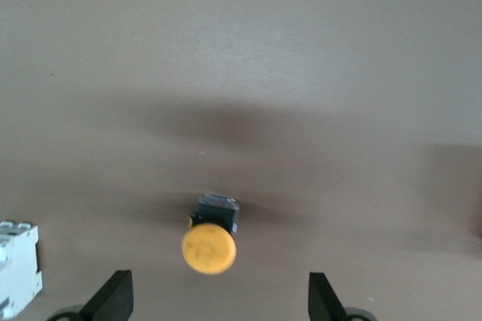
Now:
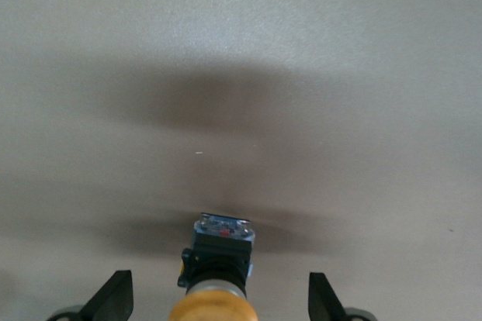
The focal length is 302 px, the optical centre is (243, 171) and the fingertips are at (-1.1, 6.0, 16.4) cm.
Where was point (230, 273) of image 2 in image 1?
[221, 223]
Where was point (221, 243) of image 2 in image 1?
[216, 209]
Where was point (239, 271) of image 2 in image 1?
[227, 225]
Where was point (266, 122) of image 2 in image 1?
[249, 135]
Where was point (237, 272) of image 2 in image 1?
[226, 224]
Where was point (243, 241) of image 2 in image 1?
[231, 209]
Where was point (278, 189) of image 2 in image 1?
[256, 178]
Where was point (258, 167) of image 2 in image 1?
[243, 164]
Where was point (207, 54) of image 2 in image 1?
[207, 91]
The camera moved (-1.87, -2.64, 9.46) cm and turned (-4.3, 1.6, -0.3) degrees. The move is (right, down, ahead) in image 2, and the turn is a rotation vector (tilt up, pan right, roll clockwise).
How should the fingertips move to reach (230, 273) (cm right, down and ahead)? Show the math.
Match in image 1: (221, 223)
Lens distortion: small
With the camera's turn undone = (221, 223) rotated by (4.3, -1.6, 0.3) degrees = (213, 200)
Disparity in y = 200 − 273 = -73 px
Pixels from centre = 200 − 171 = 29 px
Depth = (focal length × move down − pixels from centre × move ahead) / disparity = (302 × (-2.64) − 29 × 9.46) / (-73) = (-797.28 − 274.34) / (-73) = -1071.62 / (-73) = 14.7 cm
Right of the camera = (x − centre x) × depth / focal length = (230 − 243) × 14.7 / 302 = -0.6 cm
Down from the camera = (y − centre y) × depth / focal length = (273 − 171) × 14.7 / 302 = 5.0 cm
Offset = (right, down, depth) − fingertips = (-0.6, 5.0, 14.7) − (-1.1, 6.0, 16.4) = (0.5, -1.0, -1.7) cm
Would the fingertips close on that exact spot? maybe
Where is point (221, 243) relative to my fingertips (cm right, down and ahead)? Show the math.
Match in image 1: (216, 209)
Lens distortion: small
With the camera's turn undone = (216, 209) rotated by (4.3, -1.6, 0.3) degrees = (208, 186)
Disparity in y = 186 − 243 = -57 px
Pixels from centre = 186 − 171 = 15 px
Depth = (focal length × move down − pixels from centre × move ahead) / disparity = (302 × (-2.64) − 15 × 9.46) / (-57) = (-797.28 − 141.9) / (-57) = -939.18 / (-57) = 16.5 cm
Right of the camera = (x − centre x) × depth / focal length = (221 − 243) × 16.5 / 302 = -1.2 cm
Down from the camera = (y − centre y) × depth / focal length = (243 − 171) × 16.5 / 302 = 3.9 cm
Offset = (right, down, depth) − fingertips = (-1.2, 3.9, 16.5) − (-1.1, 6.0, 16.4) = (-0.1, -2.1, 0.1) cm
Would the fingertips close on that exact spot? no
